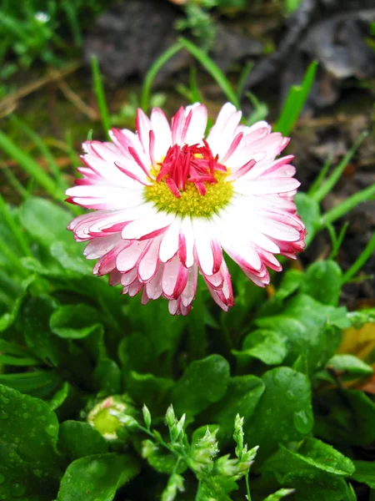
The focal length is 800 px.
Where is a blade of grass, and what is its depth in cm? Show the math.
Pixel: (100, 95)
Opposite edges: (92, 56), (108, 138)
Size in pixels = √((108 - 92)² + (138 - 56)²) = 84 px
Physical size ≈ 2.2 cm
Depth = focal length · physical size / size in pixels = 800 · 2.2 / 84 = 21.0 cm
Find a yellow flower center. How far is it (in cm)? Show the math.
Pixel: (192, 197)
Opposite edges: (146, 199), (232, 194)
Size in pixels = √((232 - 146)² + (199 - 194)²) = 86 px
Physical size ≈ 1.6 cm
Depth = focal length · physical size / size in pixels = 800 · 1.6 / 86 = 14.9 cm
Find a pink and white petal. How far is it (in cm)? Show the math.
Pixel: (266, 186)
Opposite edges: (234, 188), (300, 184)
Size in pixels = √((300 - 234)² + (188 - 184)²) = 66 px
Physical size ≈ 1.3 cm
Depth = focal length · physical size / size in pixels = 800 · 1.3 / 66 = 15.8 cm
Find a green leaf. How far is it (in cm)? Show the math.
Pixel: (280, 412)
Opposite edges: (257, 459), (298, 372)
Size in pixels = √((298 - 257)² + (459 - 372)²) = 96 px
Physical size ≈ 2.0 cm
Depth = focal length · physical size / size in pixels = 800 · 2.0 / 96 = 16.7 cm
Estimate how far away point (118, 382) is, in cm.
17.3
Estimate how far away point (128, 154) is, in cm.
15.7
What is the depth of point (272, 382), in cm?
16.5
